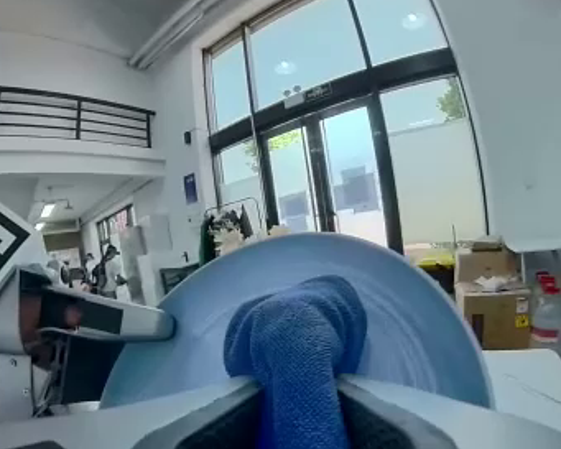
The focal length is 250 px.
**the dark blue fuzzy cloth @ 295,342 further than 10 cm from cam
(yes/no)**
no

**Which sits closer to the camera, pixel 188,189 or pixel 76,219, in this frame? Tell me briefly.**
Looks like pixel 188,189.

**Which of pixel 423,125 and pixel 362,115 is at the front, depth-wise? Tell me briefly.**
Pixel 423,125.

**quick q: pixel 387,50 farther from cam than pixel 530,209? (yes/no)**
yes

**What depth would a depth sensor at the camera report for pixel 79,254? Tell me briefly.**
Looks like 584 cm.

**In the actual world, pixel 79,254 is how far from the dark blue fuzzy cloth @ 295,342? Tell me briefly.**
I get 800 cm.

